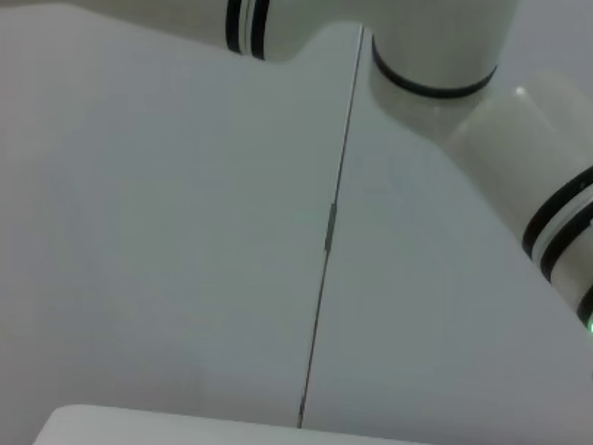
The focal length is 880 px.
For this image, determine the depth of the point at x=587, y=391.
(a) 152.1 centimetres
(b) 45.9 centimetres
(c) 277.0 centimetres
(d) 83.6 centimetres
Answer: d
Tell me which of the point at x=141, y=177 and the point at x=505, y=94 is more distant from the lens.
(a) the point at x=505, y=94
(b) the point at x=141, y=177
Answer: b
Tell me how far into the scene the point at x=472, y=211 sits, measured from the camera.
(a) 46.1 centimetres
(b) 80.2 centimetres
Answer: b
If I'm looking through this camera, how far away is the point at x=110, y=419?
(a) 36.9 centimetres
(b) 73.9 centimetres
Answer: b
What's the z-distance of the point at x=527, y=9 from the camera?
(a) 77.6 centimetres
(b) 43.5 centimetres
(c) 24.4 centimetres
Answer: a
